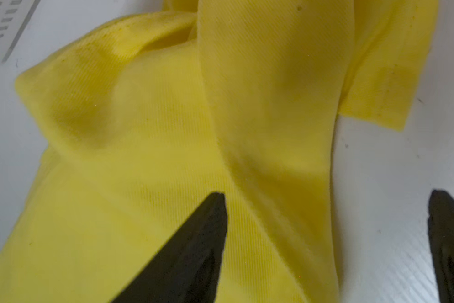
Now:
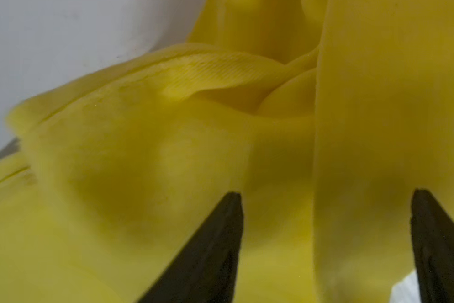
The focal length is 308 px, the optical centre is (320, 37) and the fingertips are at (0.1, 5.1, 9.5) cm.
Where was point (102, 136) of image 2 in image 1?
[68, 84]
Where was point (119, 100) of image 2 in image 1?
[76, 59]
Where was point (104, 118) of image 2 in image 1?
[68, 72]
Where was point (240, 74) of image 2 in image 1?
[161, 25]
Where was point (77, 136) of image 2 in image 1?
[51, 85]
